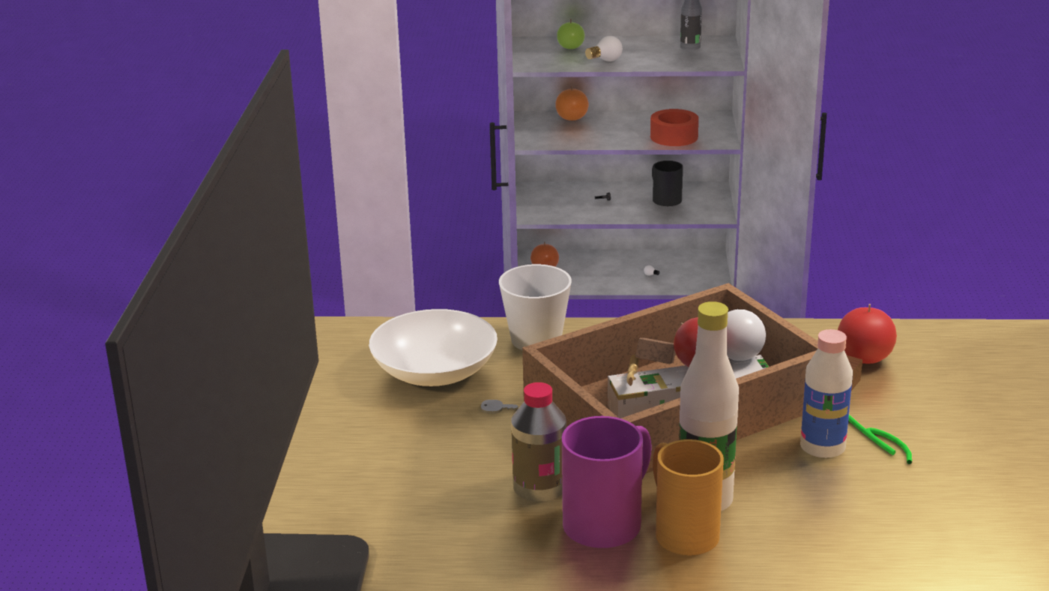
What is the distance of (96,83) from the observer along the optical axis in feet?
16.558

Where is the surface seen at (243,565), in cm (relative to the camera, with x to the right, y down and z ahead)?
(-25.2, 24.3, 138.4)

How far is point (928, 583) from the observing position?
60.02 inches

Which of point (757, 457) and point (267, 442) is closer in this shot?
point (267, 442)

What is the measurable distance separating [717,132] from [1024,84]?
1.753 m

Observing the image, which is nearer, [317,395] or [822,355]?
[822,355]

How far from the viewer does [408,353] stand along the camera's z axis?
192.9 centimetres

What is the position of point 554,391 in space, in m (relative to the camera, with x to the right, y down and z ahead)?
(0.034, 0.110, 1.757)

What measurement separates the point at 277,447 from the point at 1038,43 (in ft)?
14.155

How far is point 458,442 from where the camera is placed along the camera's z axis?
1.761 m

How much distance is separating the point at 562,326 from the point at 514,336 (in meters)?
0.062

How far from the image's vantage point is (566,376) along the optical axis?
1.741m

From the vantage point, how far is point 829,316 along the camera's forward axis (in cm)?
357.2

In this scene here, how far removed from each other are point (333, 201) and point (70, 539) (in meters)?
1.531

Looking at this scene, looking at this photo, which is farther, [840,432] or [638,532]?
[840,432]

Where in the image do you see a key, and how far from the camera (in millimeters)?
[496, 406], 1820 millimeters

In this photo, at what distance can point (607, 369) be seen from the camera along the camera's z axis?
1.868 m

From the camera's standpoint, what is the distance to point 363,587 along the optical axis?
1536mm
